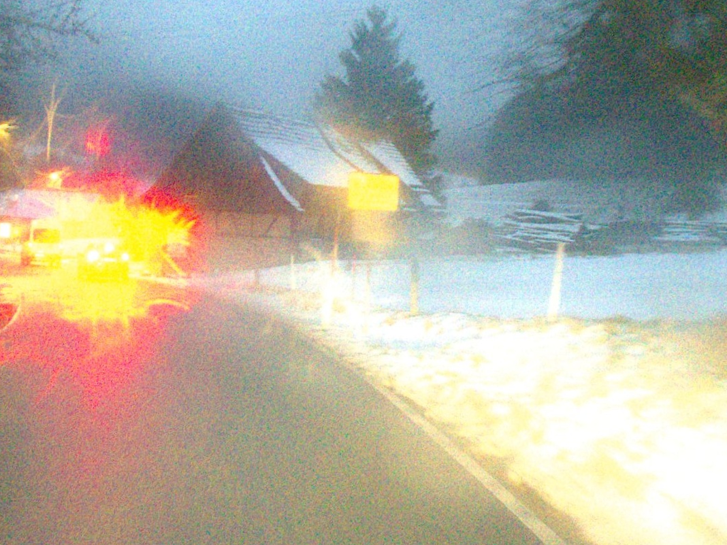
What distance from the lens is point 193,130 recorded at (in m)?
56.4

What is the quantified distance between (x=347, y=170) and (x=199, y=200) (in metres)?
34.1

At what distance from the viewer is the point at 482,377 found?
38.9ft

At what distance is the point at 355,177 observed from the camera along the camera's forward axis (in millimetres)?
20195

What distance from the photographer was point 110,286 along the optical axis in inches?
1717

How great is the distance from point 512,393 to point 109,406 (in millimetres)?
4006

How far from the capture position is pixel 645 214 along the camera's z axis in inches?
2291

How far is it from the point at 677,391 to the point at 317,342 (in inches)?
393

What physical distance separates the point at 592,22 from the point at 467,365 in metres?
4.15

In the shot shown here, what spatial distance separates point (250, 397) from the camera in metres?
11.5

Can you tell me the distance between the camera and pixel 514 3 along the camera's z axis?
1044cm

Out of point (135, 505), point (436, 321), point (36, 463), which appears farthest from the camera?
point (436, 321)

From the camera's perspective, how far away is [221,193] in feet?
185

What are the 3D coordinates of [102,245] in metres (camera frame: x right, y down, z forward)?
(-10.42, -1.05, 43.52)

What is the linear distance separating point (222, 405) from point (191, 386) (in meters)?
1.61

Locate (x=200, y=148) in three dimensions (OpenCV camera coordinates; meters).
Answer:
(-8.50, -6.16, 56.90)

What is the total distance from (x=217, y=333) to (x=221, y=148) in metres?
38.0

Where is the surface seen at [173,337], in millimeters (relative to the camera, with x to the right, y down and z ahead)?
(-3284, 1058, 18857)

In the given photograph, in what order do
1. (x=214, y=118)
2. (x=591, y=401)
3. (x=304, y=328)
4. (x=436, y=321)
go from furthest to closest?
(x=214, y=118) > (x=304, y=328) > (x=436, y=321) > (x=591, y=401)

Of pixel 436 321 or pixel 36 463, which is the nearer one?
pixel 36 463

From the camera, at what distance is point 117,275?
4364cm

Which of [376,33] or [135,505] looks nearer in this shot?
[135,505]

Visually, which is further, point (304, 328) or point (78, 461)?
point (304, 328)
